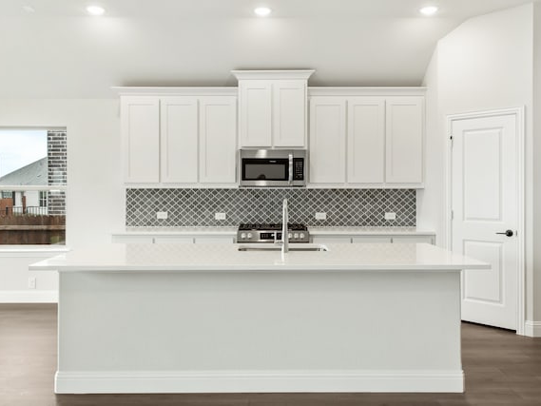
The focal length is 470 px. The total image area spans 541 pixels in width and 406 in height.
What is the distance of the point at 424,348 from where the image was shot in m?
2.93

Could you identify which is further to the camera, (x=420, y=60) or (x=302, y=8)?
(x=420, y=60)

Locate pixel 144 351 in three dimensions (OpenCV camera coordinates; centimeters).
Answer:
(-79, 93, 290)

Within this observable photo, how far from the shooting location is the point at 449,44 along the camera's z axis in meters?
4.74

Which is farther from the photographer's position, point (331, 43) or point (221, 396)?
point (331, 43)

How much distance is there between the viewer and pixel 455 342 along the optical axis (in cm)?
293

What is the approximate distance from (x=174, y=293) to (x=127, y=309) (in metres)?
0.30

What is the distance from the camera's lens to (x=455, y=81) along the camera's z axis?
4658 millimetres

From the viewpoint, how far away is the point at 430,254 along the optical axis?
119 inches

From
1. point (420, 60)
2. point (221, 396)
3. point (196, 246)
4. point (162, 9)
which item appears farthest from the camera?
point (420, 60)

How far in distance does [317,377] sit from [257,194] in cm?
288

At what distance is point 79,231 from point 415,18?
14.2 ft

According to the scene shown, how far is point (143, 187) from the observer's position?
5146 mm

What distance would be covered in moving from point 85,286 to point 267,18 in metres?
3.08

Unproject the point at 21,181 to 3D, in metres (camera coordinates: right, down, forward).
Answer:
(-2.98, -0.26, 5.53)

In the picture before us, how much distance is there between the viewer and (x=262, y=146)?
5046mm

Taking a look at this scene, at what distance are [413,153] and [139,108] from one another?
3057 mm

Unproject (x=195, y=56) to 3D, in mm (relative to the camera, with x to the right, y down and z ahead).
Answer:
(-803, -1565, 4966)

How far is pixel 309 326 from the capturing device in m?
2.93

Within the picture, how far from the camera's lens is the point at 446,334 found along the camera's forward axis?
9.60 feet

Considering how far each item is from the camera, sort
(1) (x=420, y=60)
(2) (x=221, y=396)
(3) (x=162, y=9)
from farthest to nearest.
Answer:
(1) (x=420, y=60), (3) (x=162, y=9), (2) (x=221, y=396)

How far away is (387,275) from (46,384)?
7.61 ft

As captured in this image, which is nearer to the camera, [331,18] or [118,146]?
[331,18]
